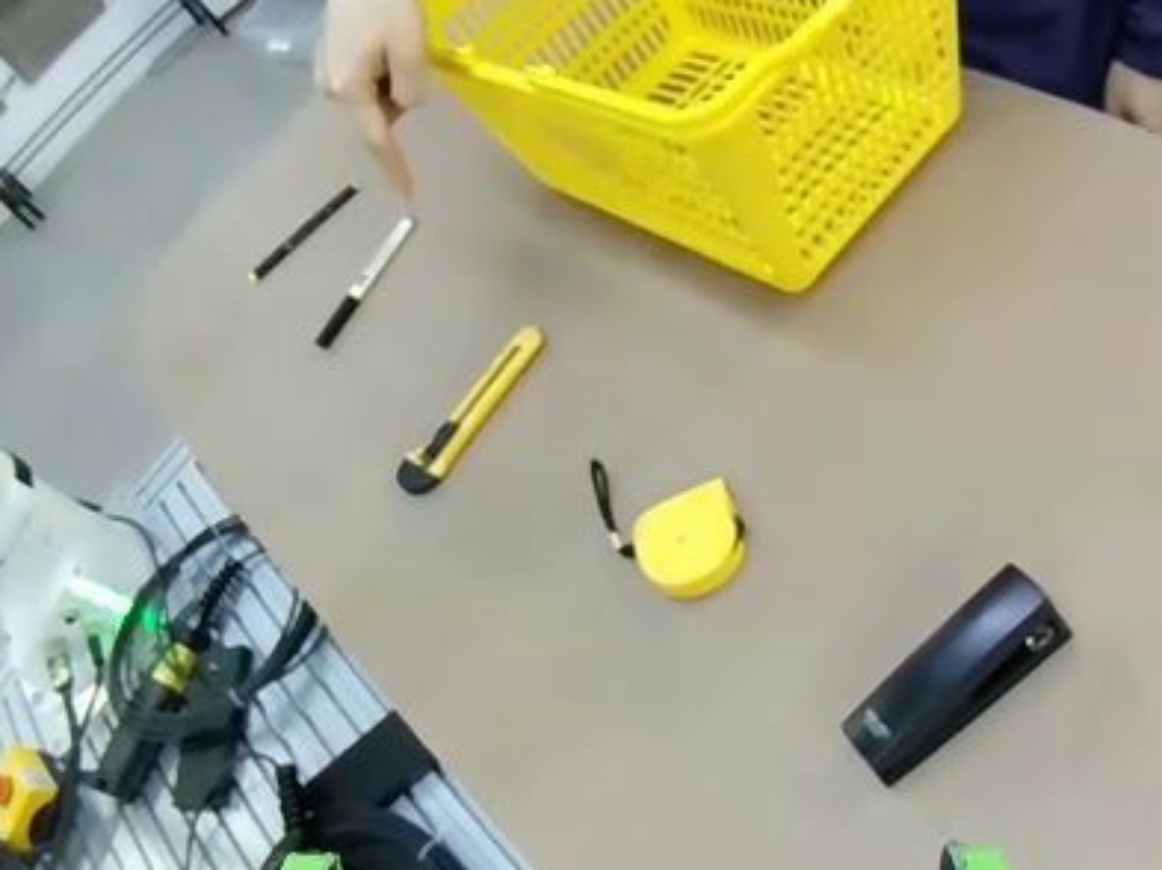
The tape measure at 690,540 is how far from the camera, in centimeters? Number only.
59.1
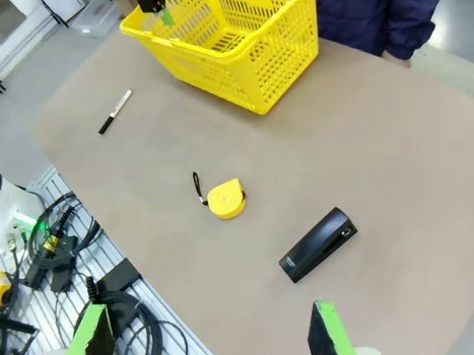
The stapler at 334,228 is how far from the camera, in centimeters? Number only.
46.8
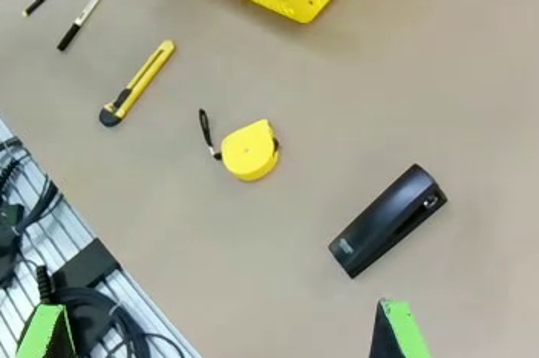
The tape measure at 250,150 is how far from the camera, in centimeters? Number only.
59.1
